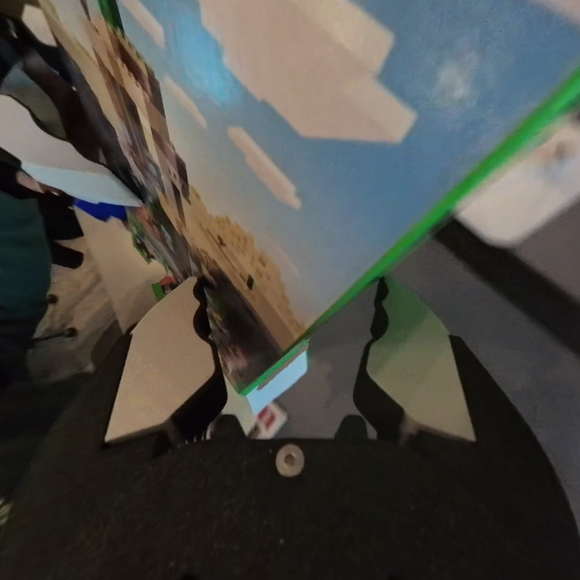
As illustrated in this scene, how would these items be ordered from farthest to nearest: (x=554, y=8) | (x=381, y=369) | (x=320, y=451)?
(x=381, y=369) > (x=320, y=451) > (x=554, y=8)

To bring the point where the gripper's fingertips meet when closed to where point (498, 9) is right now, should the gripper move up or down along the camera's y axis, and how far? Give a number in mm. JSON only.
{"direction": "up", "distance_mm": 25}

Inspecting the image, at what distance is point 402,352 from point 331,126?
67mm

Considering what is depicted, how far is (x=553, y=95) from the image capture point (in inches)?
1.19

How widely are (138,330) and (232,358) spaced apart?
7.0 centimetres

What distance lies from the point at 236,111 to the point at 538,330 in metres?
0.388

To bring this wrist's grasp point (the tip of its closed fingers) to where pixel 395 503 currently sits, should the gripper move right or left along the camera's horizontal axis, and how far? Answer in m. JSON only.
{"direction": "right", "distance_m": 0.019}

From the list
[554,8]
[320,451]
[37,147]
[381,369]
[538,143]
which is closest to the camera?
[554,8]

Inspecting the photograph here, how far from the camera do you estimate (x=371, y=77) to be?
0.041 metres

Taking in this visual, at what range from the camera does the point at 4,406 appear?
1.217 ft

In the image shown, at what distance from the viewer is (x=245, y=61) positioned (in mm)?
54

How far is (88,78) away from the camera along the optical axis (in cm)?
12.4

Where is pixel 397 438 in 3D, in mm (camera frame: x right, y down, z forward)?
(28, 39, 64)

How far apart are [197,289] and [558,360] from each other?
1.274 feet

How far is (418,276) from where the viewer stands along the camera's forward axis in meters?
0.339

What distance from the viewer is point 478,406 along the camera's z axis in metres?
0.063

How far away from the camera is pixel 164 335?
85mm

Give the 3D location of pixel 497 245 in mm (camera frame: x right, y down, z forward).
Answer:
(266, -58, 313)

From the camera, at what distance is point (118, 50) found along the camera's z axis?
93 millimetres

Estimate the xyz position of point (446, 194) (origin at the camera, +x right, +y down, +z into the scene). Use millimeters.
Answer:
(25, -15, 39)

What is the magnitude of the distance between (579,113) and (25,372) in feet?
3.108

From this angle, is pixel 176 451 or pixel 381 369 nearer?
pixel 176 451

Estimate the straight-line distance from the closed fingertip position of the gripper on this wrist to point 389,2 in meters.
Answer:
0.115

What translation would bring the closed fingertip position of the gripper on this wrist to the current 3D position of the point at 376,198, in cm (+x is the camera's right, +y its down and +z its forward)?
(1.6, -0.9, -9.7)

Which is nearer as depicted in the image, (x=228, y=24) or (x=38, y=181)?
(x=228, y=24)

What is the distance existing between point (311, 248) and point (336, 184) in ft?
0.054
